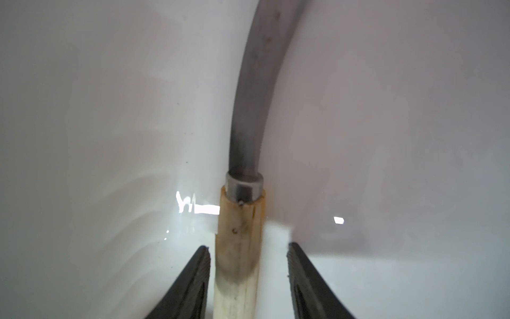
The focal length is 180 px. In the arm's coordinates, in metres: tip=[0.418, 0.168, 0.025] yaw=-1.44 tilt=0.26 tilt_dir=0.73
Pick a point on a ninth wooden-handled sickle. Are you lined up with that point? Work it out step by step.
Ninth wooden-handled sickle: at (239, 226)
Going straight down, the gripper lands at: (250, 256)
Offset right in the image ≈ -0.001 m
Offset up in the image ≈ 0.028 m
Image right, in the arm's axes = (cos(yaw), sin(yaw)) = (cos(-1.44), sin(-1.44)) = (0.130, -0.991)
Image up, in the arm's axes = (-sin(yaw), cos(yaw)) = (0.991, 0.130)
Move = offset right × image right + offset up × image up = -0.001 × (0.130, -0.991) + 0.028 × (0.991, 0.130) = (0.028, 0.005) m
New position = tip + move = (0.418, 0.168) + (0.028, 0.005) = (0.446, 0.173) m
Length of the move = √(0.028² + 0.005²) = 0.028 m
Lined up (within 0.02 m)? 0.028 ≥ 0.02, so no
